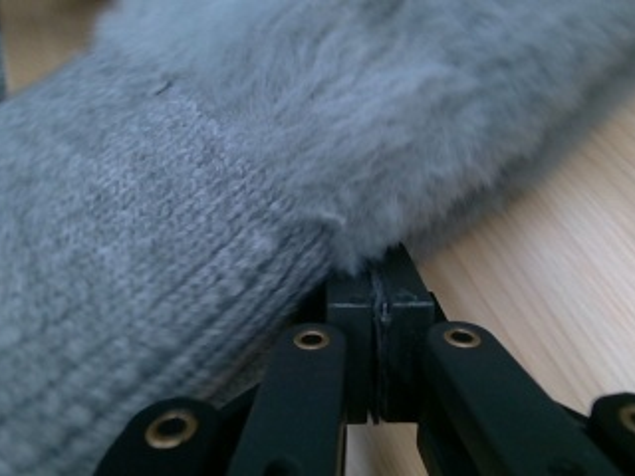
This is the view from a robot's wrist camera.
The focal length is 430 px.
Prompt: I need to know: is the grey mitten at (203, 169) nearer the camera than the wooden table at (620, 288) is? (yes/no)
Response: Yes.

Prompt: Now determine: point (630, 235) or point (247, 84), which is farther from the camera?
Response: Point (630, 235).

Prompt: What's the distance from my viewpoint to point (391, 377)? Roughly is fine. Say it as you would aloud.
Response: Eight centimetres.

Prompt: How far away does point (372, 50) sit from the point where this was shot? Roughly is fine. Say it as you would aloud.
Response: Nine centimetres.

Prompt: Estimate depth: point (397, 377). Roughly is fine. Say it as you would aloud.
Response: Eight centimetres.

